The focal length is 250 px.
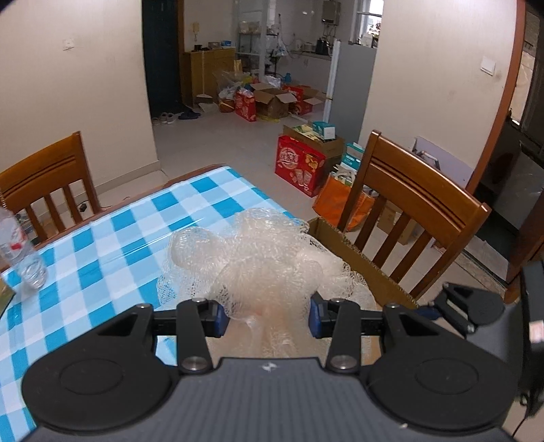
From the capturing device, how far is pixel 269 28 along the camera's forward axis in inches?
125.76

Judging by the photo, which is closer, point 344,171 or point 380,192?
point 380,192

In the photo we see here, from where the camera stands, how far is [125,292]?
0.38 m

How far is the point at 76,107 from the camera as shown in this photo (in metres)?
1.26

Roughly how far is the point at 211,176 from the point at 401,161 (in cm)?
51.0

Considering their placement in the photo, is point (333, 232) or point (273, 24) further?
point (273, 24)

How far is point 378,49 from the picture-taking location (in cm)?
124.0

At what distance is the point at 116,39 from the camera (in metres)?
1.16

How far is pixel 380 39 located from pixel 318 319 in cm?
180.1

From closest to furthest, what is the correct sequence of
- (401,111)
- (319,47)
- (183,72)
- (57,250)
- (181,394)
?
(181,394), (57,250), (401,111), (183,72), (319,47)

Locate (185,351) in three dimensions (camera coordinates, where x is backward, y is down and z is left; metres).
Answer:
(-0.064, 0.035, 0.024)

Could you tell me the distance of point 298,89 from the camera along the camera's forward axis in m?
3.15

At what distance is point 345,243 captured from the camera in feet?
1.32

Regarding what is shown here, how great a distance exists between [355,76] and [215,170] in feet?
5.60

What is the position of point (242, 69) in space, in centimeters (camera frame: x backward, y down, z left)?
(-344.8, -252.1, 43.5)

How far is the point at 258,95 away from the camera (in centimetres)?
285.7

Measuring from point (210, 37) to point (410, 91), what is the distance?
3.24 metres

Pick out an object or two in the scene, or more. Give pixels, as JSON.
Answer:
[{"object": "plastic bottle", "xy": [24, 252]}, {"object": "white mesh bath pouf", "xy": [258, 258]}]
